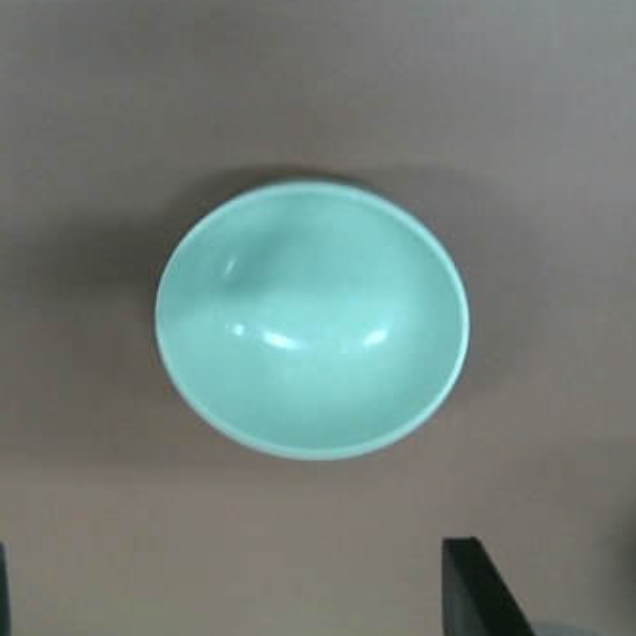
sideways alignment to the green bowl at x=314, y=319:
right by 3.2 centimeters
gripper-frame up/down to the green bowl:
up by 1.6 centimeters
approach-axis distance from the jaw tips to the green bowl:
20.9 centimeters
